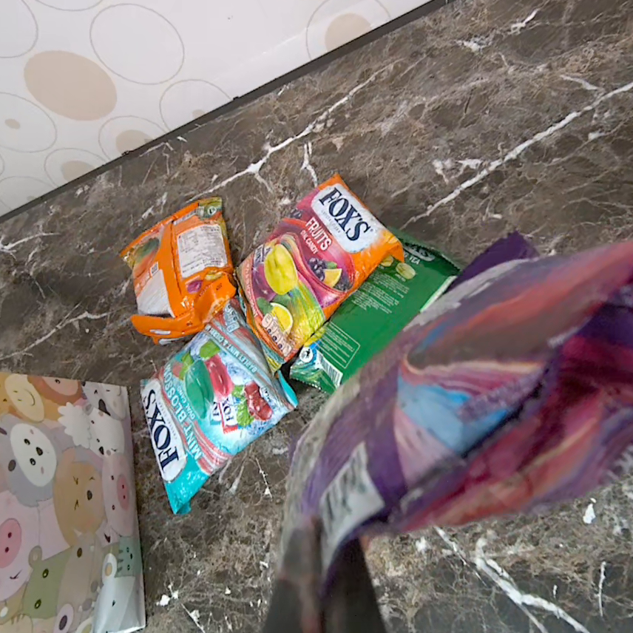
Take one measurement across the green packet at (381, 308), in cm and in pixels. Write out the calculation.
Real size ≈ 14.3 cm
Edge pixels: (315, 386), (433, 249)
Size in pixels = √((433 - 315)² + (386 - 249)²) = 181 px
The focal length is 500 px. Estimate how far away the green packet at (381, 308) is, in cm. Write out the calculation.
Depth = focal length × real size / size in pixels = 500 × 14.3 / 181 = 39.5 cm
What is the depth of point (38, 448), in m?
0.38
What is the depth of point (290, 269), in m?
0.44
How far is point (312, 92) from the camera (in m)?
0.56
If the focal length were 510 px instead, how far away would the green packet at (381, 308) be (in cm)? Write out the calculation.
Depth = focal length × real size / size in pixels = 510 × 14.3 / 181 = 40.3 cm
